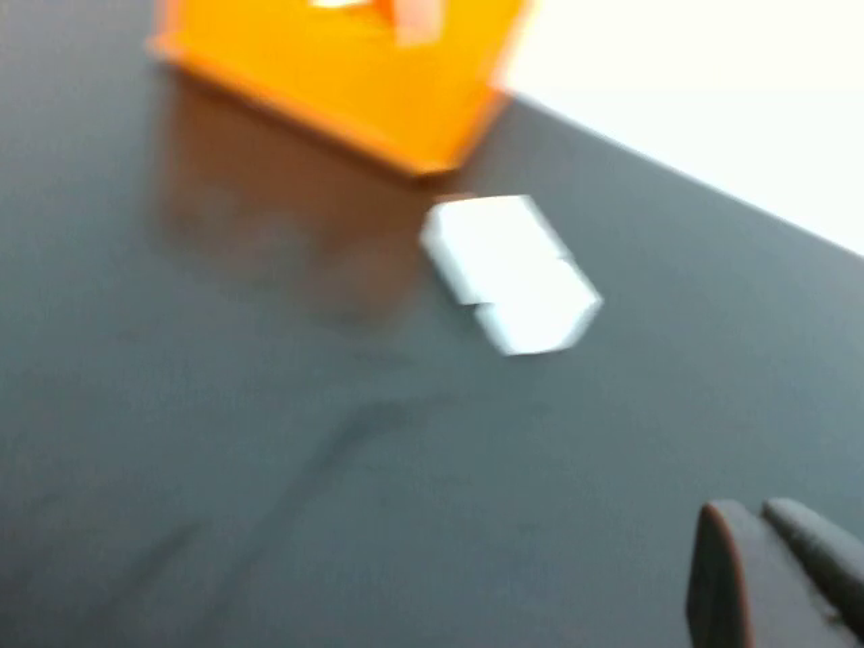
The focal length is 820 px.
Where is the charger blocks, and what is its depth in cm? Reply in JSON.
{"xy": [513, 277], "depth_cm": 40.6}
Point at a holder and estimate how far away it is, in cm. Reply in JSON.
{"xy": [339, 69], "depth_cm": 47.0}
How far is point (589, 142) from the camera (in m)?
0.589
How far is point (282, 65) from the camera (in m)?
0.487
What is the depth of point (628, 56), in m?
0.572
